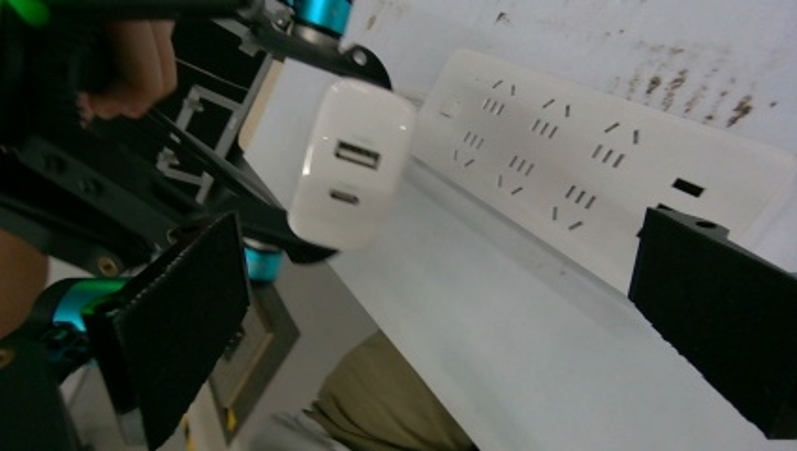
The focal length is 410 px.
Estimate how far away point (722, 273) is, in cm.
7.4
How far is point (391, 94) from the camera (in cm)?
10.9
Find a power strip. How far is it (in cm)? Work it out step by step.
Pixel: (572, 156)
Opposite edges: (572, 258), (623, 100)
Apparent size = √((623 - 572)² + (258 - 100)²) = 166 px
True size ≈ 8.7 cm
Depth = focal length × true size / apparent size = 410 × 8.7 / 166 = 21.5 cm
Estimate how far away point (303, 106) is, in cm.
47.9
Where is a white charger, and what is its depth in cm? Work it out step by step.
Pixel: (361, 136)
Opposite edges: (328, 245), (377, 87)
Apparent size = √((377 - 328)² + (245 - 87)²) = 165 px
True size ≈ 4.6 cm
Depth = focal length × true size / apparent size = 410 × 4.6 / 165 = 11.4 cm
